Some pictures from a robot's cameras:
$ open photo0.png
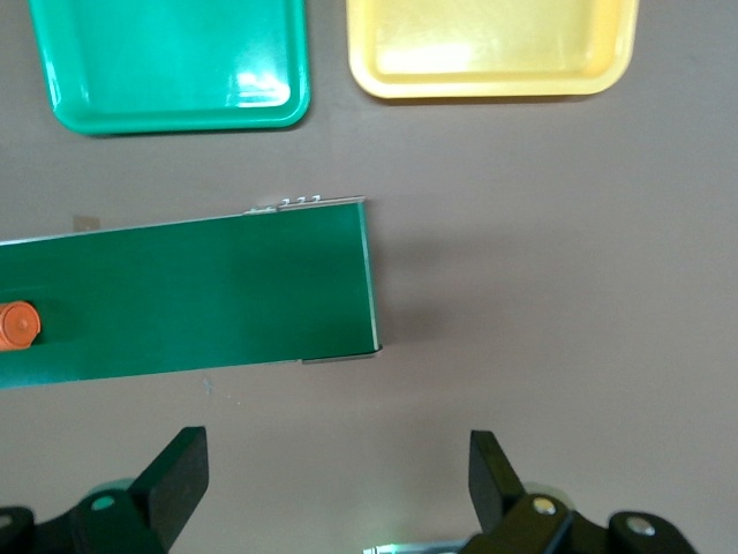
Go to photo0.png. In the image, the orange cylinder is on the left.
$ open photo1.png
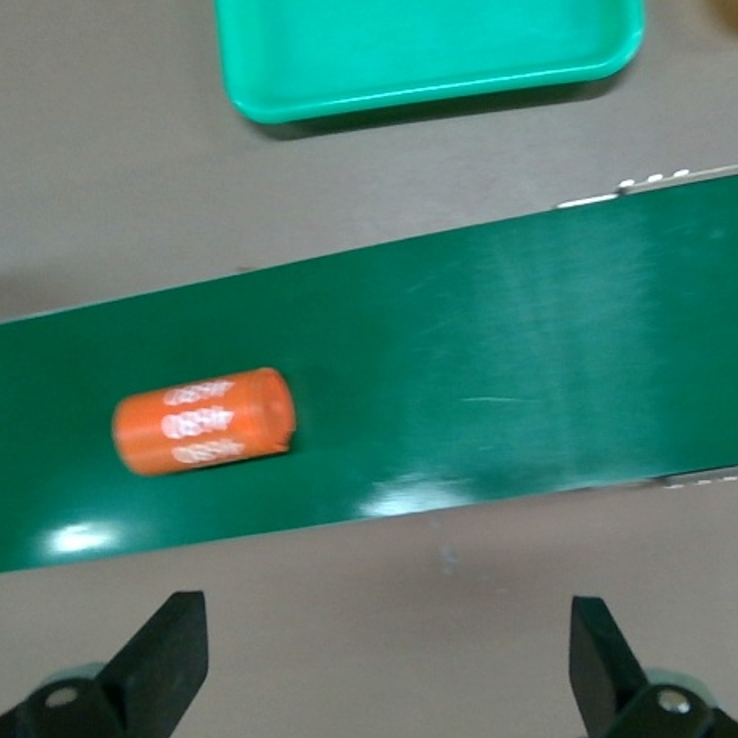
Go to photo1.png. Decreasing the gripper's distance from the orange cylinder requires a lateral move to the left.
